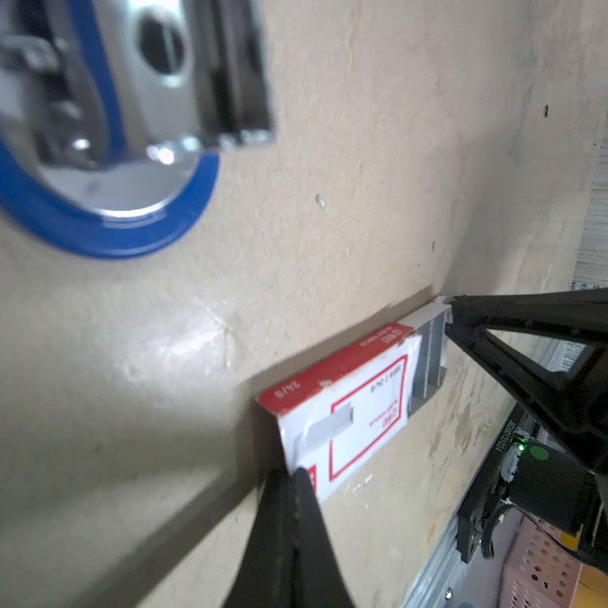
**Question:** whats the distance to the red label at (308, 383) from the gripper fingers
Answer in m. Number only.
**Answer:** 0.028

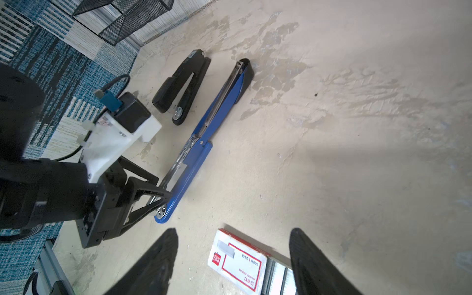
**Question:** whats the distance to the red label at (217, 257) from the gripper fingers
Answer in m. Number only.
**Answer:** 0.127

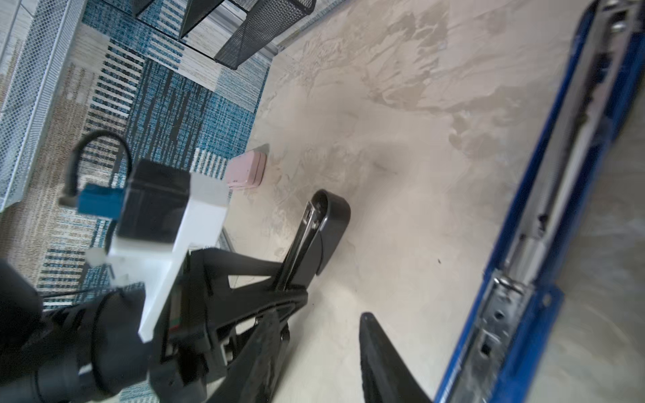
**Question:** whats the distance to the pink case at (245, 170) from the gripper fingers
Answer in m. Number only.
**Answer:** 0.404

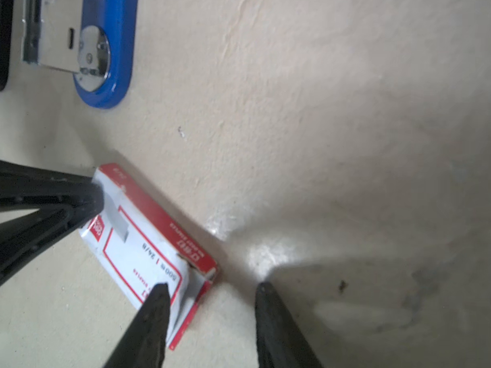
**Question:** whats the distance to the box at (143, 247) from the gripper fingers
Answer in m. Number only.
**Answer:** 0.037

